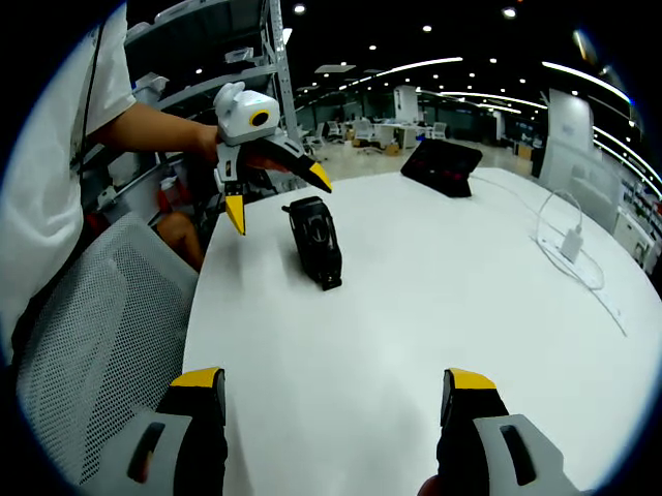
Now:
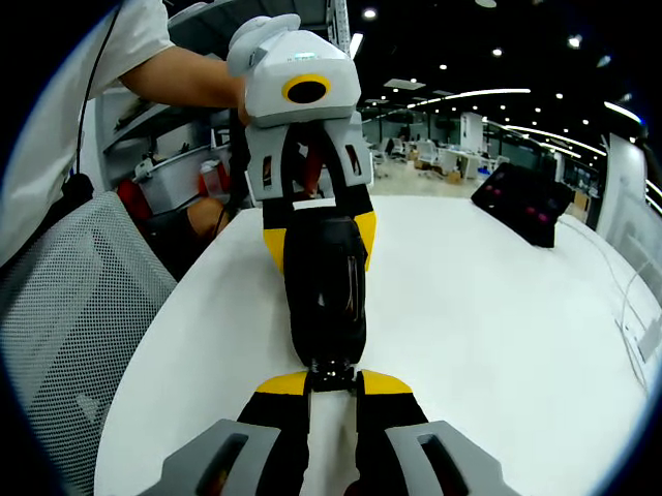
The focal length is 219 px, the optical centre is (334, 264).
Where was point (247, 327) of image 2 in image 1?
[270, 278]
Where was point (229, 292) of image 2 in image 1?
[246, 266]
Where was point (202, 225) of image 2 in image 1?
[173, 237]
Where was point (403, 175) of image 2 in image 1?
[343, 155]
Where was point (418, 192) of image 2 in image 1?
[357, 170]
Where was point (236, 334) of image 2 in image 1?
[265, 284]
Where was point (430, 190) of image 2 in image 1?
[370, 166]
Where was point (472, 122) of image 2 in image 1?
[405, 94]
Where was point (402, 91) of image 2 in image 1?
[333, 75]
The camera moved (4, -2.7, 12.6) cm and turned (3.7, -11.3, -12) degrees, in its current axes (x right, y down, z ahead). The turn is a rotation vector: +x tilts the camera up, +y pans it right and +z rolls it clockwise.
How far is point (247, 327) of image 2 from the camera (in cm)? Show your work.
Match in image 1: (270, 278)
Lens distortion: too large to triangulate
Depth ≈ 16.7 cm
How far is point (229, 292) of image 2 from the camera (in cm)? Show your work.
Match in image 1: (246, 266)
Lens distortion: too large to triangulate
Depth ≈ 20.6 cm
